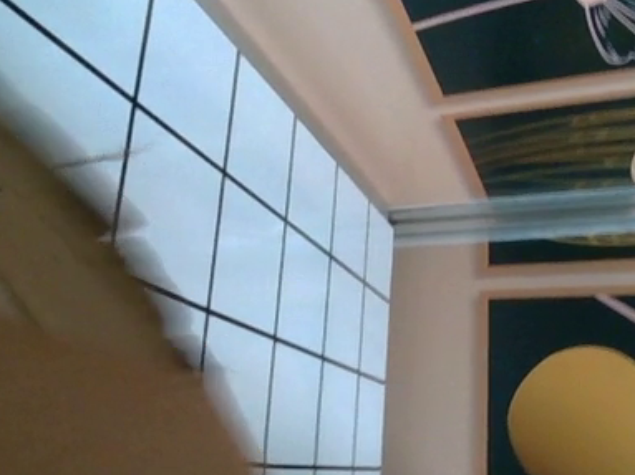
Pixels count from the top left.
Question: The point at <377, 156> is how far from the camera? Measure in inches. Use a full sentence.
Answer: The camera sees the point at <377, 156> at a depth of 29.0 in.

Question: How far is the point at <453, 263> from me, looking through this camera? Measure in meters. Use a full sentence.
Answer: The point at <453, 263> lies at roughly 0.866 m from the camera.

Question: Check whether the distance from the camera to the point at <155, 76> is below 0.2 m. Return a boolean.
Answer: false

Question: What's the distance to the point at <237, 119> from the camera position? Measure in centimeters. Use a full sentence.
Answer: The point at <237, 119> lies at roughly 49.0 cm from the camera.

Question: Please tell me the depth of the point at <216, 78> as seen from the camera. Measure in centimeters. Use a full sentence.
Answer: The point at <216, 78> has a depth from the camera of 46.4 cm.

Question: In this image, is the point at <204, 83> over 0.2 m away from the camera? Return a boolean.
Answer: true

